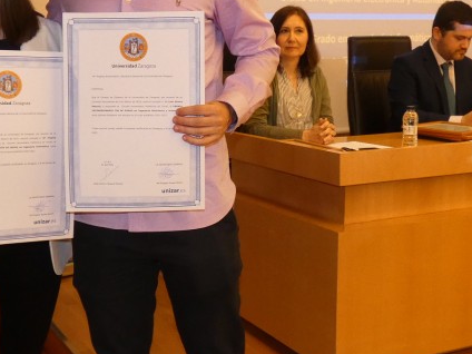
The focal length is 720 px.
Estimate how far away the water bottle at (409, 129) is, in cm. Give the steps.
Edge pixels: (410, 106), (409, 146)
True size ≈ 13.6 cm
Apparent size = sqrt((410 - 409)^2 + (146 - 106)^2) = 40 px
Distance = focal length * true size / apparent size = 720 * 13.6 / 40 = 244.8 cm
